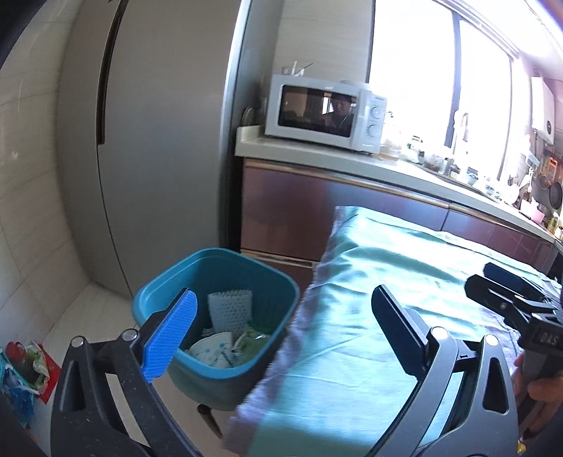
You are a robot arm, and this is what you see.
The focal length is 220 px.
(1) At which pixel can you see the counter, and how far away, in cm? Write "not visible" for anything that's not in the picture.
Solution: (387, 165), 63 centimeters
(2) Locate the white microwave and estimate the distance from the camera (cm). Write "not visible" for anything that's not in the picture.
Solution: (324, 113), 70 centimeters
(3) Find the distance between the tall grey fridge located at (148, 158) and the point at (153, 103). Measure in cm. Roughly is fine. Write "not visible" for anything that's not in the picture.
Solution: approx 17 centimeters
(4) How far does the point at (265, 176) lie from the point of view of this shot (cm)? Roughly is fine.
Solution: Roughly 62 centimeters.
